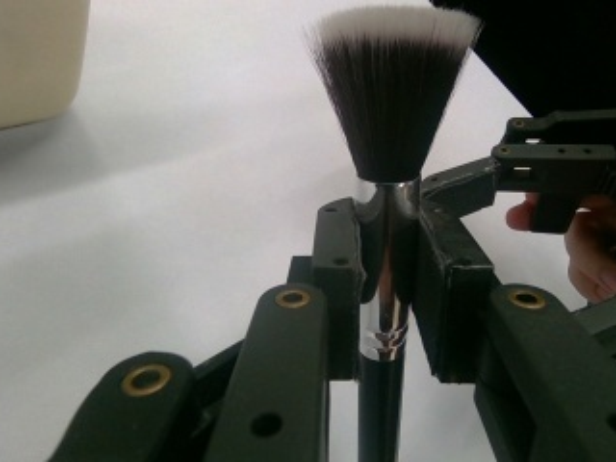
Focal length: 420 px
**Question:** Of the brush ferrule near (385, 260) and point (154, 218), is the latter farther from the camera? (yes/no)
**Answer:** yes

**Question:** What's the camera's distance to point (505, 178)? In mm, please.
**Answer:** 183 millimetres or so.

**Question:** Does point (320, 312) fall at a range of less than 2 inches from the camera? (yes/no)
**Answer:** no

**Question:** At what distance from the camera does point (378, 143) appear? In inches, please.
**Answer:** Looks like 3.3 inches.

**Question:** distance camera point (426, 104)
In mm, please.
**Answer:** Depth: 79 millimetres.

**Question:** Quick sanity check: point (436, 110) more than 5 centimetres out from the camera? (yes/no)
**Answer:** yes

